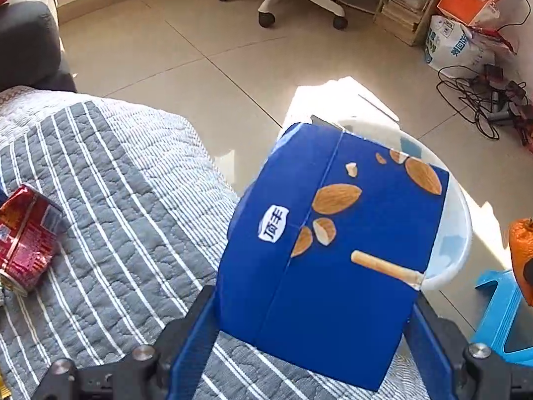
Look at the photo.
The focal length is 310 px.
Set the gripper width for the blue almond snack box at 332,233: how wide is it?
6.8 centimeters
